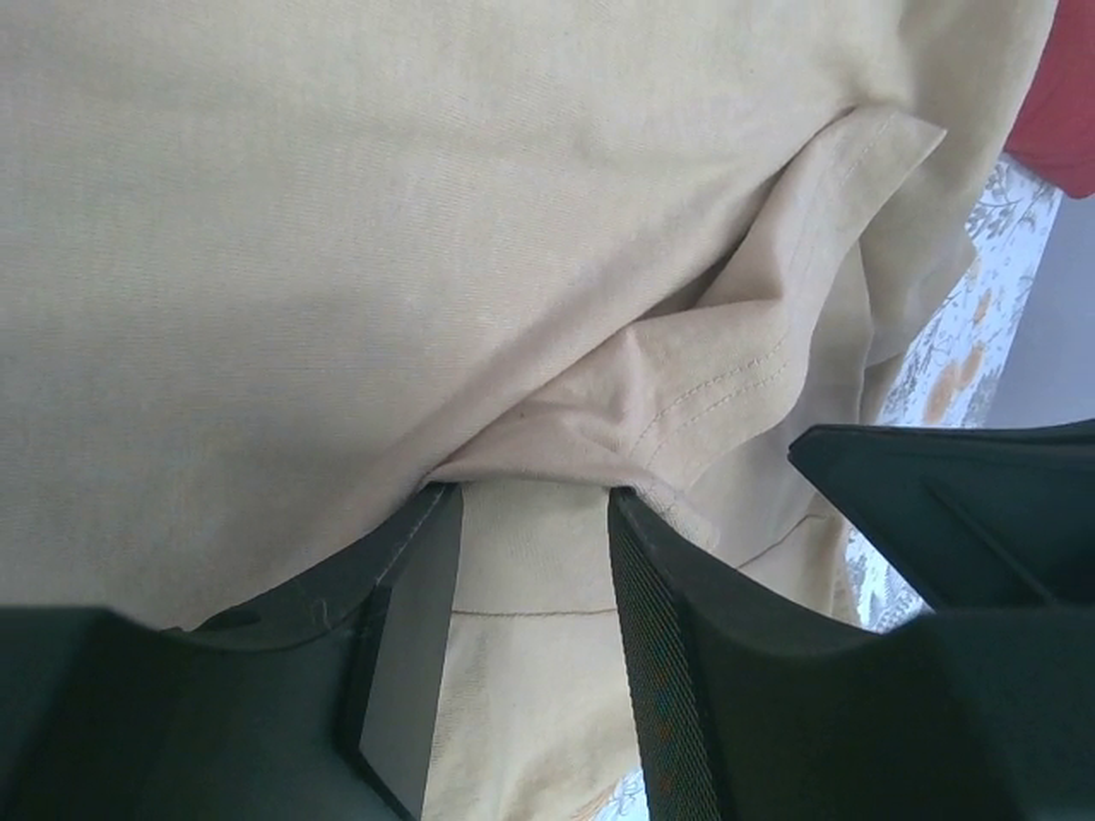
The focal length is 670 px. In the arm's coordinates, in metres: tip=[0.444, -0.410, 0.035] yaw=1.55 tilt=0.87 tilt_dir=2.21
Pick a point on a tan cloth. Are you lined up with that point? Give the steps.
Tan cloth: at (332, 247)
Where the gripper would land if lowered straight down: (513, 490)
Error right in the image ~ -0.034 m
Error up in the image ~ 0.056 m
Image right, in the arm's axes = (cos(yaw), sin(yaw)) = (cos(1.55), sin(1.55)) = (0.021, 1.000)
Image up, in the arm's axes = (-sin(yaw), cos(yaw)) = (-1.000, 0.021)
Move = error right * image right + error up * image up = -0.034 * (0.021, 1.000) + 0.056 * (-1.000, 0.021) = (-0.057, -0.033) m
New position = tip + move = (0.444, -0.410) + (-0.057, -0.033) = (0.387, -0.443) m
Length of the move = sqrt((-0.057)**2 + (-0.033)**2) = 0.066 m
Lined up (within 0.02 m)? 0.066 >= 0.02, so no
